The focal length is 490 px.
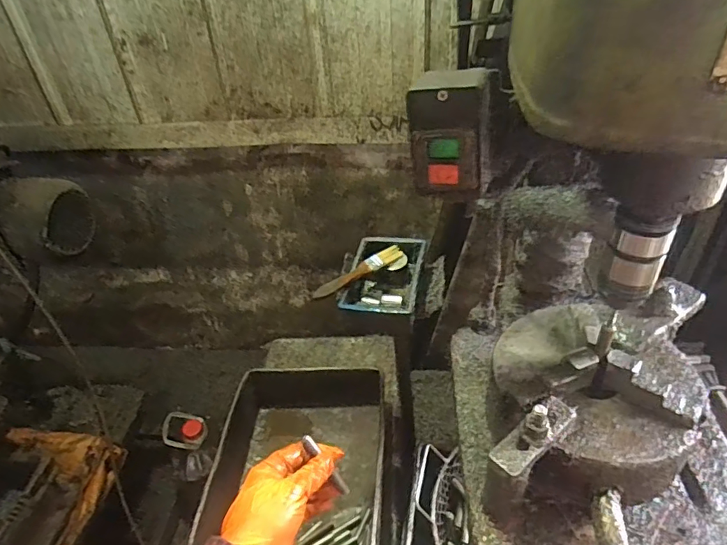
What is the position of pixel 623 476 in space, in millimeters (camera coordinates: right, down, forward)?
(227, 178, 430)

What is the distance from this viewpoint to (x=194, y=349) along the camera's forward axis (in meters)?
2.030

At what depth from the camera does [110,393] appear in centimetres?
135.8

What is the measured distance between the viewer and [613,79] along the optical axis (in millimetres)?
241

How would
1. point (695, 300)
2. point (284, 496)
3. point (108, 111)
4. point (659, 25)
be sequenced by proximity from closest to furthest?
point (659, 25), point (284, 496), point (695, 300), point (108, 111)

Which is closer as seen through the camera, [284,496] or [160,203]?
[284,496]

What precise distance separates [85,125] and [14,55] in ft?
0.711

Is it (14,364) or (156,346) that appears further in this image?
(156,346)

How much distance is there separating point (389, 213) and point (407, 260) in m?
0.758

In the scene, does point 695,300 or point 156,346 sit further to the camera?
point 156,346

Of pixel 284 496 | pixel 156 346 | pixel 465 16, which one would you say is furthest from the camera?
pixel 156 346

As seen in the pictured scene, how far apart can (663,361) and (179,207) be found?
1.405 metres

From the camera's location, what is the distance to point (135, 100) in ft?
4.213

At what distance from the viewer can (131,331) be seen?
1.977 metres

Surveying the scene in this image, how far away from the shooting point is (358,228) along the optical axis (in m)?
1.520

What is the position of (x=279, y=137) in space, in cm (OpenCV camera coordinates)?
(-22.7, -36.4, 131.8)

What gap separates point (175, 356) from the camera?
2043mm

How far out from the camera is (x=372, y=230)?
1.514 m

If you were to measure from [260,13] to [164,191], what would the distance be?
64.5 cm

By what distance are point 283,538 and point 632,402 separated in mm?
348

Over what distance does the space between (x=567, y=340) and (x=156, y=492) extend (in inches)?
60.35

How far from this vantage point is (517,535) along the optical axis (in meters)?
0.451

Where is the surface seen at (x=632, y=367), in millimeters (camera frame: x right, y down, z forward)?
(250, 88, 459)
